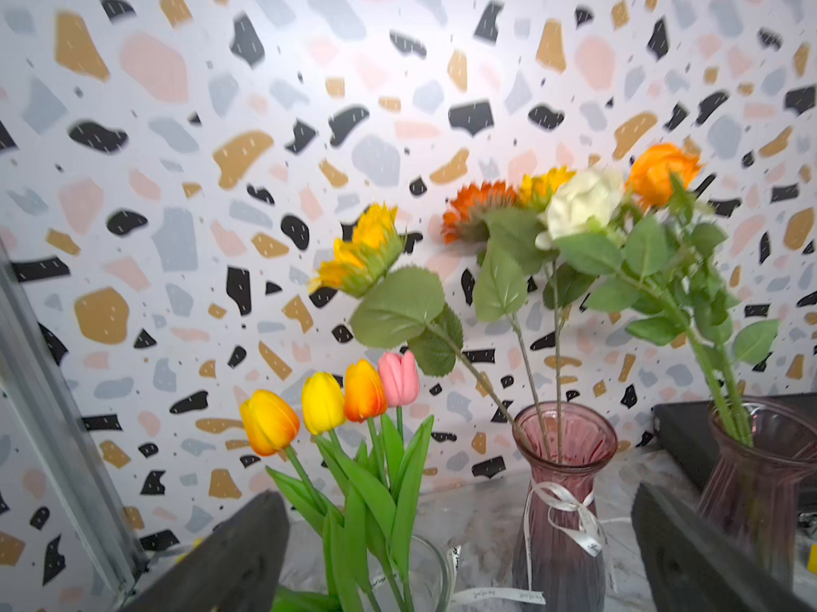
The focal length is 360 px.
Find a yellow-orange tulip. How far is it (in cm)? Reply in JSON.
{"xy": [270, 419], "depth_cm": 25.4}
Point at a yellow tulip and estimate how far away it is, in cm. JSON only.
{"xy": [321, 393], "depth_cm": 27.4}
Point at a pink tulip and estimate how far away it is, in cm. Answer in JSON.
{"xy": [396, 366], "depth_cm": 29.1}
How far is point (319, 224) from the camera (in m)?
0.427
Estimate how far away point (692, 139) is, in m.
0.517
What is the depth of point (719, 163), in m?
0.538
